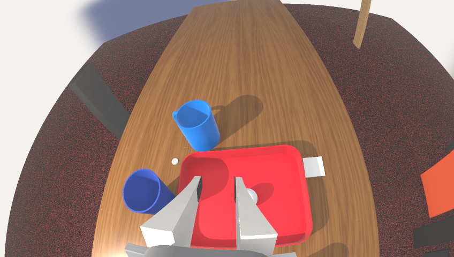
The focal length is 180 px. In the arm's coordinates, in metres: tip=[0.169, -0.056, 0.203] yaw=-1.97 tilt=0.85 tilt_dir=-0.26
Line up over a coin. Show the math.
Coin: pixel (174, 161)
Where the gripper would land if lowered straight down: (241, 215)
Gap right in the image ~ -0.169 m
Gap up in the image ~ 0.133 m
Image right, in the arm's axes = (cos(yaw), sin(yaw)) = (cos(-1.97), sin(-1.97)) = (-0.389, -0.921)
Image up, in the arm's axes = (-sin(yaw), cos(yaw)) = (0.921, -0.389)
Move = gap right * image right + gap up * image up = -0.169 * (-0.389, -0.921) + 0.133 * (0.921, -0.389) = (0.188, 0.104) m
Target = tip + move = (0.169, -0.056) + (0.188, 0.104) = (0.357, 0.048) m
Distance to move = sqrt(0.188**2 + 0.104**2) = 0.215 m
Lined up to begin with (within 0.02 m)? 0.215 >= 0.02, so no
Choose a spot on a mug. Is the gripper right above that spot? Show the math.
Mug: pixel (194, 118)
Where the gripper would land if lowered straight down: (241, 215)
Gap right in the image ~ -0.114 m
Gap up in the image ~ 0.233 m
Image right, in the arm's axes = (cos(yaw), sin(yaw)) = (cos(-1.97), sin(-1.97)) = (-0.389, -0.921)
Image up, in the arm's axes = (-sin(yaw), cos(yaw)) = (0.921, -0.389)
Move = gap right * image right + gap up * image up = -0.114 * (-0.389, -0.921) + 0.233 * (0.921, -0.389) = (0.259, 0.014) m
Target = tip + move = (0.169, -0.056) + (0.259, 0.014) = (0.428, -0.042) m
Distance to move = sqrt(0.259**2 + 0.014**2) = 0.259 m
Lined up (within 0.02 m)? 0.259 >= 0.02, so no
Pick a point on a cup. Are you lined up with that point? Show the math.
Cup: pixel (146, 193)
Where the gripper would land if lowered straight down: (241, 215)
Gap right in the image ~ -0.211 m
Gap up in the image ~ 0.035 m
Image right, in the arm's axes = (cos(yaw), sin(yaw)) = (cos(-1.97), sin(-1.97)) = (-0.389, -0.921)
Image up, in the arm's axes = (-sin(yaw), cos(yaw)) = (0.921, -0.389)
Move = gap right * image right + gap up * image up = -0.211 * (-0.389, -0.921) + 0.035 * (0.921, -0.389) = (0.114, 0.181) m
Target = tip + move = (0.169, -0.056) + (0.114, 0.181) = (0.283, 0.125) m
Distance to move = sqrt(0.114**2 + 0.181**2) = 0.214 m
Lined up (within 0.02 m)? 0.214 >= 0.02, so no
